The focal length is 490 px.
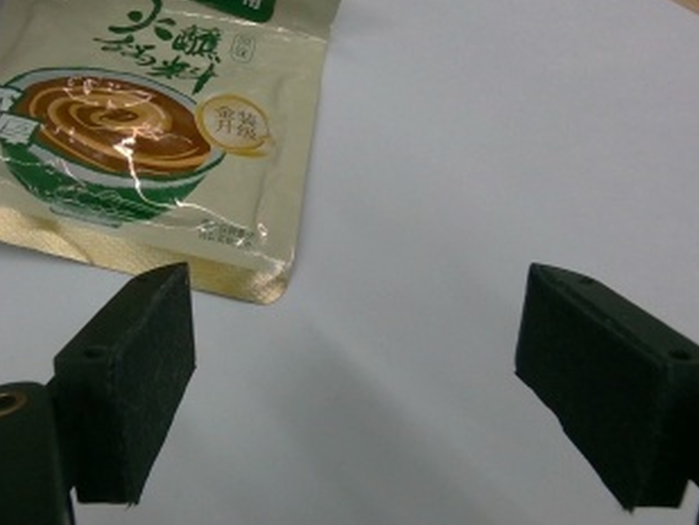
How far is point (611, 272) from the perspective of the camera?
0.621ft

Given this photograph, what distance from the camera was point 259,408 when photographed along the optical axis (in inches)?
5.24

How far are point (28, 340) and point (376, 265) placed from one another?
0.350ft

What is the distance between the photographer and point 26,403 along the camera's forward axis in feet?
0.199

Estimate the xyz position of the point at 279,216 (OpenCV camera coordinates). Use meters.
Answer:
(-0.023, -0.015, 0.156)

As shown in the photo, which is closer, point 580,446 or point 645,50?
point 580,446

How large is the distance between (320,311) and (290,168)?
0.052m

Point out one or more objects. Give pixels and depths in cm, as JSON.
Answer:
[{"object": "pouch", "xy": [130, 127], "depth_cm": 15.2}]

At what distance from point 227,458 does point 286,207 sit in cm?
7.8

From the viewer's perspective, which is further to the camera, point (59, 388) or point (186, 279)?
point (186, 279)

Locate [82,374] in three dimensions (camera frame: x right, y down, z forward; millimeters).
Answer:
(-35, 15, 62)

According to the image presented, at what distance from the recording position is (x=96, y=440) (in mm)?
63

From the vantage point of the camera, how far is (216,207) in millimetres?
150

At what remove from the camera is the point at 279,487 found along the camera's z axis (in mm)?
124

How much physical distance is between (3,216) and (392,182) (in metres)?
0.130

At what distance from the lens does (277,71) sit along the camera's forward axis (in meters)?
0.202

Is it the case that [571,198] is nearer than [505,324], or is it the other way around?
[505,324]

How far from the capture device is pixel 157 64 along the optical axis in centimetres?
18.0
